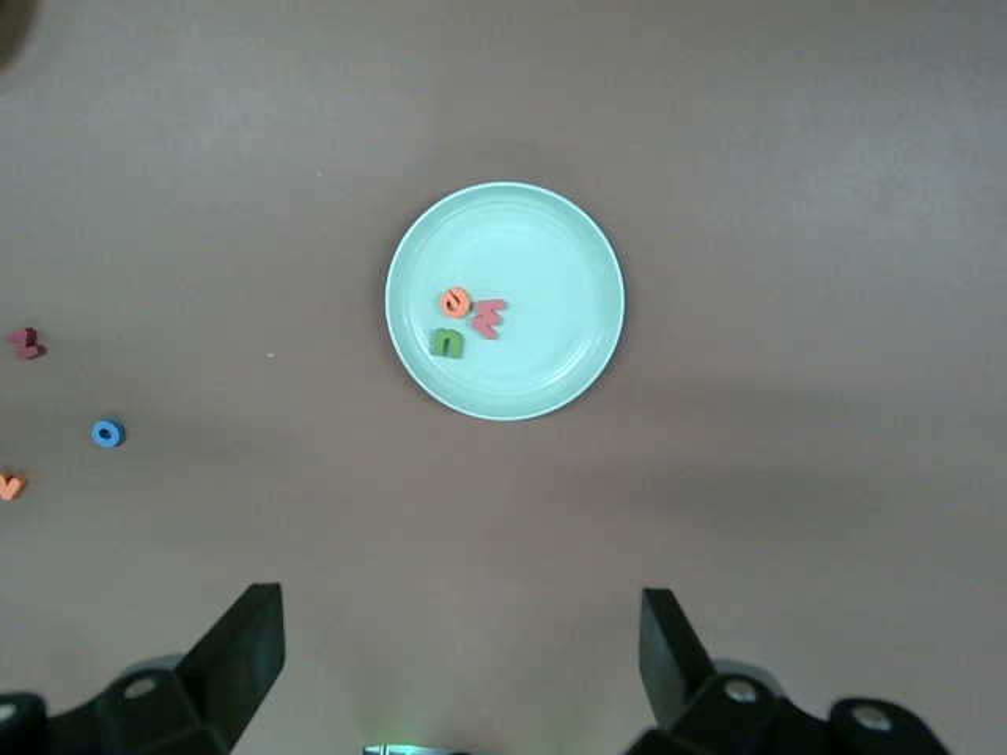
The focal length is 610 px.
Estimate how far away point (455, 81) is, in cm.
48.8
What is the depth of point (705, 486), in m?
0.569
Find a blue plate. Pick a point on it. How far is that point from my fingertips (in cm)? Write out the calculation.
Where the fingertips would meet: at (467, 601), depth ≈ 16.4 cm
Blue plate: at (512, 243), depth ≈ 51.3 cm
Forward = object depth - fingertip depth = 51.3 - 16.4 = 34.9 cm
Right of the fingertips ≈ 1.5 cm
Down from the fingertips ≈ -17.5 cm
Straight-line distance = √(forward² + right² + down²) = √(34.9² + 1.5² + (-17.5)²) = 39.1 cm
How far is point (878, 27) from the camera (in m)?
0.478
